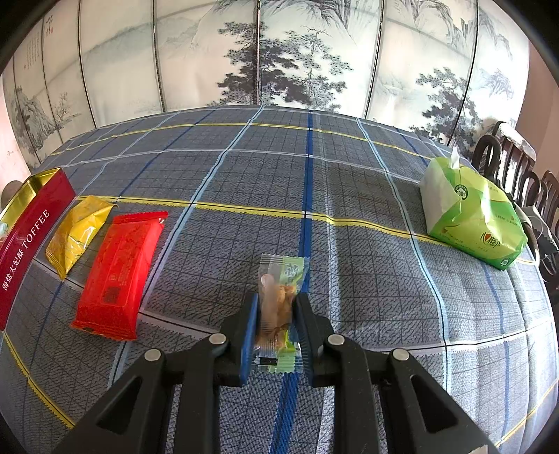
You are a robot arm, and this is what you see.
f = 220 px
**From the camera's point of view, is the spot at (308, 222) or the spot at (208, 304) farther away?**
The spot at (308, 222)

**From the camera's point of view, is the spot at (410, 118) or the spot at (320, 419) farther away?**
The spot at (410, 118)

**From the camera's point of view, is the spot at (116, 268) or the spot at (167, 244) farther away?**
The spot at (167, 244)

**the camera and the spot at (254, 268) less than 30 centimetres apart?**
Yes

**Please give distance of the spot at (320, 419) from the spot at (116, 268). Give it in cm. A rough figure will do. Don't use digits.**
Sixteen centimetres

